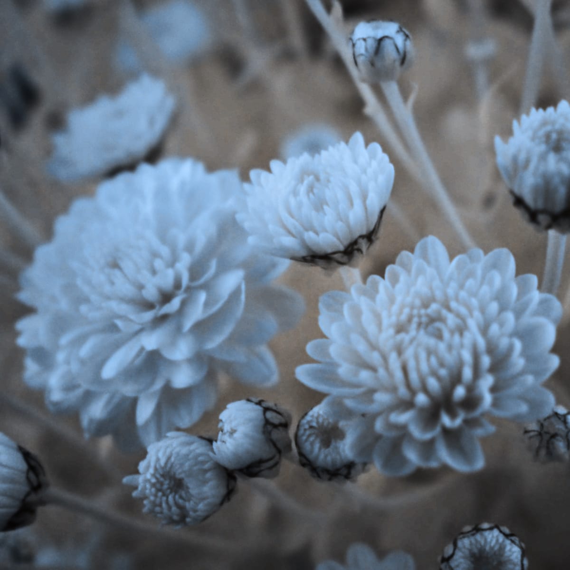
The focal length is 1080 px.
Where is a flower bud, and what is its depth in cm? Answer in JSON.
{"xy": [327, 442], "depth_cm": 16.6}
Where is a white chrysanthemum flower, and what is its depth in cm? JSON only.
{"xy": [151, 302], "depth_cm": 19.4}
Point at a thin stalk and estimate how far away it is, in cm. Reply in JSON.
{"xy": [134, 522], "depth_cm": 20.9}
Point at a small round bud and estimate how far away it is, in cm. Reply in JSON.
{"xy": [182, 480], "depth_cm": 16.6}
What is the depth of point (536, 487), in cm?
20.8
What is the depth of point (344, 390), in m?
0.156
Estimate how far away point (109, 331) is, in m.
0.194
